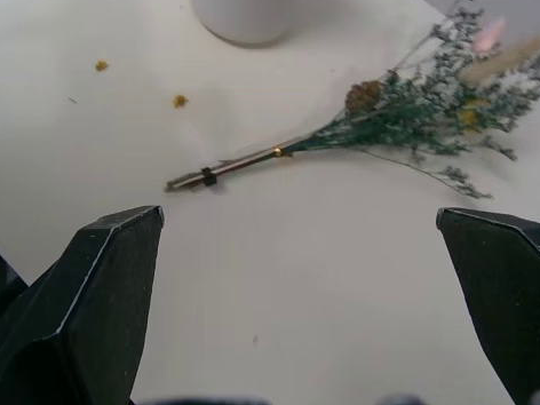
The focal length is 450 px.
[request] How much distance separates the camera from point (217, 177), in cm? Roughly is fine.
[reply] around 30 cm
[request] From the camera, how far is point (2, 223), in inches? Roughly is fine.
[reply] around 10 in
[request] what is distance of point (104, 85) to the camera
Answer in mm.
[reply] around 306 mm
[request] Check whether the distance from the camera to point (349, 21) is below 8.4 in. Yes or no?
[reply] no
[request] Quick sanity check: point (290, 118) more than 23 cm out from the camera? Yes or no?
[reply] yes
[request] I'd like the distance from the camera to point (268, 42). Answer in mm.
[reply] around 356 mm
